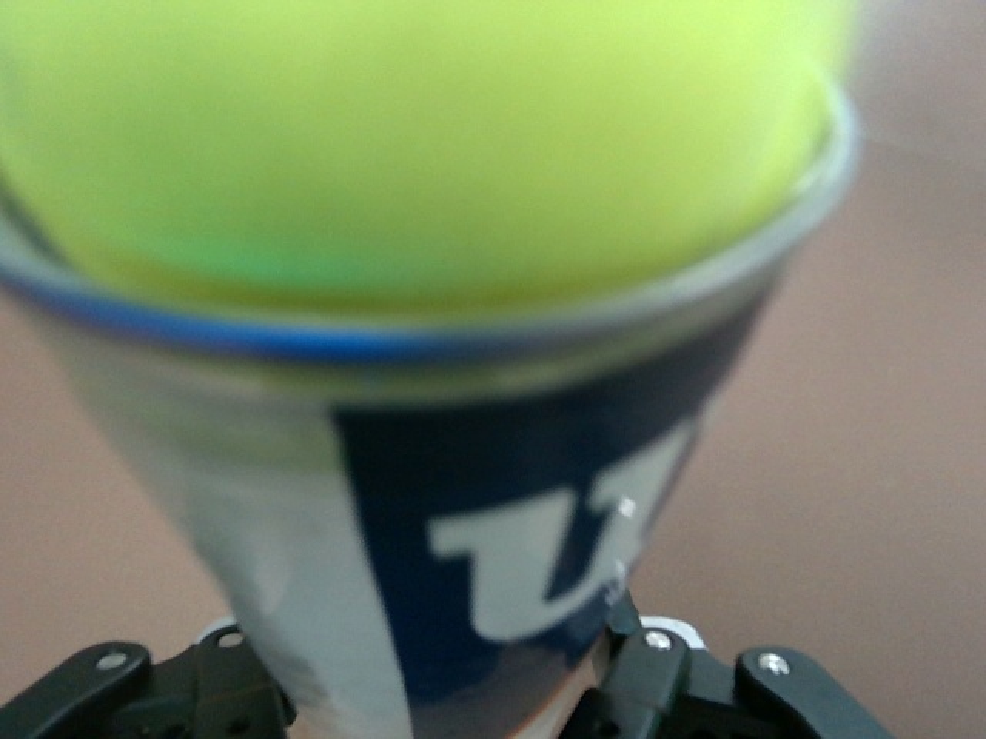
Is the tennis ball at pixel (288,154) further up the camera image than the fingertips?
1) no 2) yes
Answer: 2
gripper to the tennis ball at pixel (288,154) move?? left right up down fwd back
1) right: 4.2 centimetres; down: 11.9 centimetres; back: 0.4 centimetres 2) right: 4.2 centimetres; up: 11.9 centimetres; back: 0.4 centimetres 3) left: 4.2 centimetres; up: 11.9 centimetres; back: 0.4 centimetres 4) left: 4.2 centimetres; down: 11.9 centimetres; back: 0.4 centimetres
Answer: 3
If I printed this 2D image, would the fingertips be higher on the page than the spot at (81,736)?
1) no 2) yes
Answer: 2
